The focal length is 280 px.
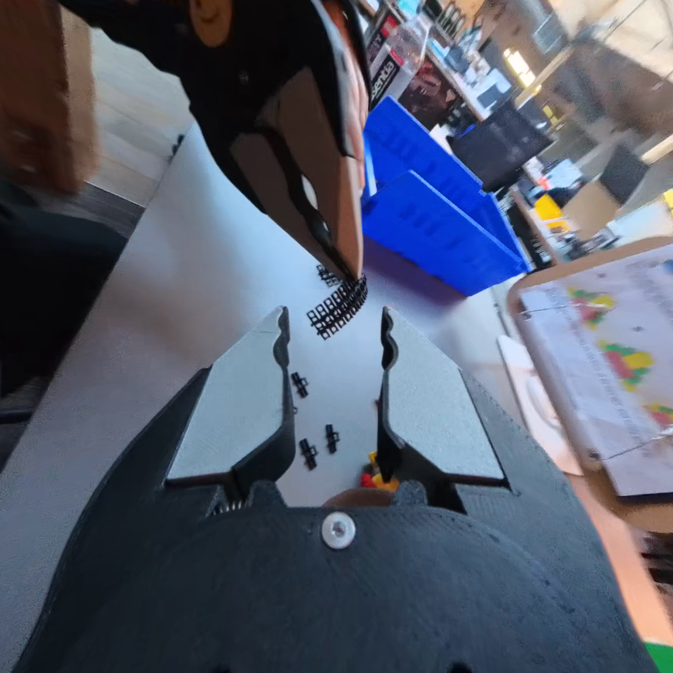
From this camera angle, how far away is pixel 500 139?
4.714 ft

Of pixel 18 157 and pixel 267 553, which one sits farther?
pixel 18 157

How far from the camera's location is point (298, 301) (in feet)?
0.884

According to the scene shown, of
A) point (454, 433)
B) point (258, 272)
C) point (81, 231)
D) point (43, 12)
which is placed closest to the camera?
point (454, 433)

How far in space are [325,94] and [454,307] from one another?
398 millimetres

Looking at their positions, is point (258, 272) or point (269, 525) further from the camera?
point (258, 272)

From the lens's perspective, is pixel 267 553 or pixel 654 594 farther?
pixel 654 594

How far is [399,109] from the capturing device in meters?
0.434

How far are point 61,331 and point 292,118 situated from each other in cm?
35.6

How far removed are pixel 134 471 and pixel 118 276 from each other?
0.173 meters

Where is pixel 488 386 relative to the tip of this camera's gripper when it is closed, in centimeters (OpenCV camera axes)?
(22.2, 8.7, 26.1)

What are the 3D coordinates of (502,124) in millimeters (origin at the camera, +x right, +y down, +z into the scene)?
(859, -1098, 1465)

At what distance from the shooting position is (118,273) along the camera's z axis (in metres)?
0.187

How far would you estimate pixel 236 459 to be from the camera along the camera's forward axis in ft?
0.213

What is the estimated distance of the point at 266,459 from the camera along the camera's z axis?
0.224ft

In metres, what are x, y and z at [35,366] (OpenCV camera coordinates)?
(-0.346, 0.035, 0.325)

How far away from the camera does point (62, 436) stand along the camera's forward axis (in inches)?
5.38

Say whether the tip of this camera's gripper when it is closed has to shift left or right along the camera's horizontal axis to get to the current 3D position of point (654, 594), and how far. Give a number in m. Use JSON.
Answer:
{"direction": "right", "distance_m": 0.474}

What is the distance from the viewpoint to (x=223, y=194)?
0.277 meters

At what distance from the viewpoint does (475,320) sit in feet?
1.621

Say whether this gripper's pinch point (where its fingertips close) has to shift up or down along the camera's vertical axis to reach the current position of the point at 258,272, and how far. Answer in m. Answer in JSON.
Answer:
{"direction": "up", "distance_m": 0.045}

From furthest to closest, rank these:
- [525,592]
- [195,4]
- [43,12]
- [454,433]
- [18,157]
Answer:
[18,157] → [43,12] → [195,4] → [454,433] → [525,592]

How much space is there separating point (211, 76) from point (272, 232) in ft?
0.492

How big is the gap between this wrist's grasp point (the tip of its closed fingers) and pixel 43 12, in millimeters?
1066

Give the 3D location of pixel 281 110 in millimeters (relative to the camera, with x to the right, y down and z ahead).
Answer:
(-28, -114, 142)

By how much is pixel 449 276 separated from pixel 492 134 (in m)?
1.535

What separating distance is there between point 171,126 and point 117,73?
1.075 feet
